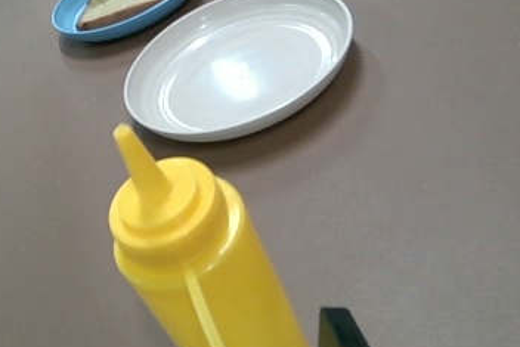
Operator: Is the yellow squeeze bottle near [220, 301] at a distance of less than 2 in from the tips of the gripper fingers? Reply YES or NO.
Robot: YES
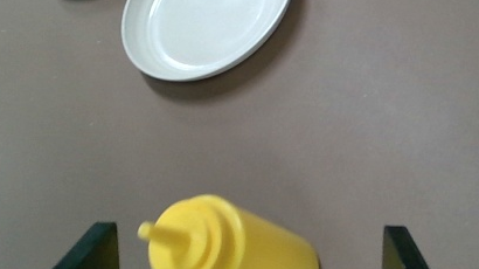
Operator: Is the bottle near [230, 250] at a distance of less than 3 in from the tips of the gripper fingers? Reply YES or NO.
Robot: YES
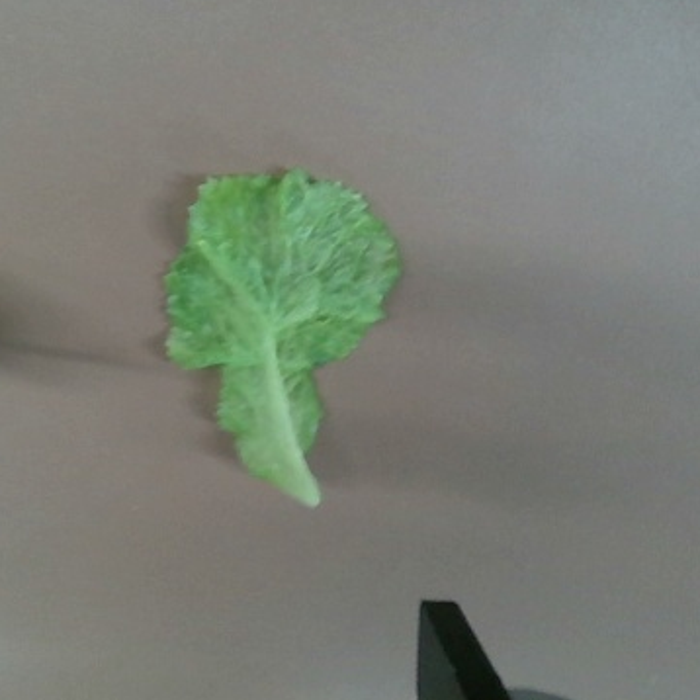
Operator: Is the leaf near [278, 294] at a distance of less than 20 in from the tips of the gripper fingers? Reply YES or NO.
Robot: YES
